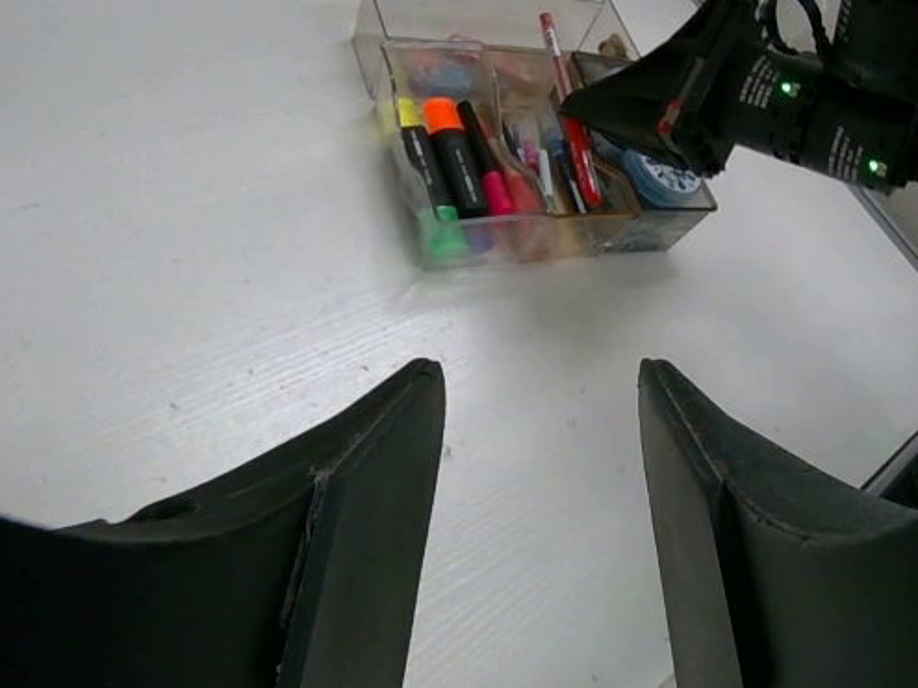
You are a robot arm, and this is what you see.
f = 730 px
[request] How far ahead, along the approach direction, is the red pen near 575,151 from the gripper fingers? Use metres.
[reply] 0.349 m
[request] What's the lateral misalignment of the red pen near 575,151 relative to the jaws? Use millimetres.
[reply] 14 mm right
